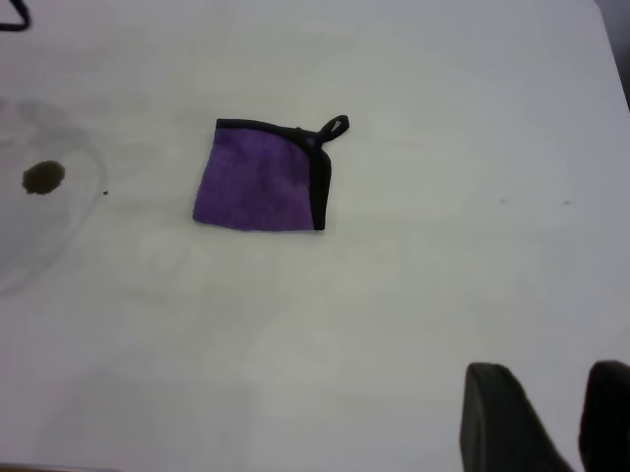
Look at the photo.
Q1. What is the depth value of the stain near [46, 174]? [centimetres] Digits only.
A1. 57.0

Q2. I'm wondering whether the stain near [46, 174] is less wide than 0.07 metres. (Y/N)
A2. Y

